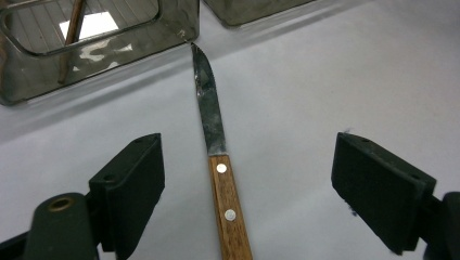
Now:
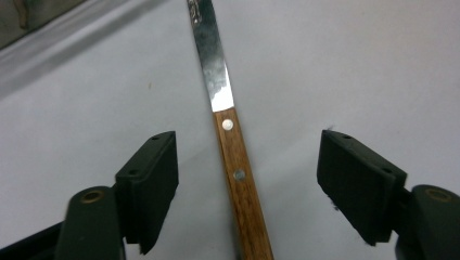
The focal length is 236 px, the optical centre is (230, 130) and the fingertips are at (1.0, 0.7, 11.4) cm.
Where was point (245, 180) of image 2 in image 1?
[236, 220]
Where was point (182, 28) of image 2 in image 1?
[188, 92]
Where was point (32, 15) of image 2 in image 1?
[69, 74]
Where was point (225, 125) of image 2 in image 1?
[219, 168]
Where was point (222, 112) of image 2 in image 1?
[217, 157]
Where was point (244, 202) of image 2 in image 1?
[234, 242]
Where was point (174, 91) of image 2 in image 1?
[175, 139]
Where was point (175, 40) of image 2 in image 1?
[181, 100]
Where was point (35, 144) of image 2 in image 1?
[37, 178]
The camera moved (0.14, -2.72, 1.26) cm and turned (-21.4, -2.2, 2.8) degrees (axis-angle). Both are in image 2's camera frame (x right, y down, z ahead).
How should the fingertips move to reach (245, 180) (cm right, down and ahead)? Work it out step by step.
In image 1: (236, 220)
Lens distortion: small
Corrected for the turn = (236, 220) rotated by (21.4, 2.2, -2.8) degrees = (247, 127)
Shift in y = 127 - 180 = -53 px
Pixels from centre = 127 - 130 = -3 px
Depth = (focal length · move down - pixels from centre · move ahead) / shift = (236 · (-2.72) - (-3) · 1.26) / (-53) = (-641.92 - (-3.78)) / (-53) = -638.14 / (-53) = 12.0 cm
Right of the camera = (x - centre x) · depth / focal length = (245 - 230) · 12.0 / 236 = 0.8 cm
Down from the camera = (y - centre y) · depth / focal length = (180 - 130) · 12.0 / 236 = 2.5 cm
From the fingertips = (right, down, depth) - fingertips = (0.8, 2.5, 12.0) - (1.0, 0.7, 11.4) = (-0.2, 1.8, 0.6) cm
Between the fingers? no
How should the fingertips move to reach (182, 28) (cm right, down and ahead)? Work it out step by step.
In image 1: (188, 92)
Lens distortion: small
Corrected for the turn = (188, 92) rotated by (21.4, 2.2, -2.8) degrees = (188, -6)
Shift in y = -6 - 28 = -34 px
Pixels from centre = -6 - 130 = -136 px
Depth = (focal length · move down - pixels from centre · move ahead) / shift = (236 · (-2.72) - (-136) · 1.26) / (-34) = (-641.92 - (-171.36)) / (-34) = -470.56 / (-34) = 13.8 cm
Right of the camera = (x - centre x) · depth / focal length = (182 - 230) · 13.8 / 236 = -2.8 cm
Down from the camera = (y - centre y) · depth / focal length = (28 - 130) · 13.8 / 236 = -6.0 cm
From the fingertips = (right, down, depth) - fingertips = (-2.8, -6.0, 13.8) - (1.0, 0.7, 11.4) = (-3.8, -6.7, 2.4) cm
Between the fingers? no
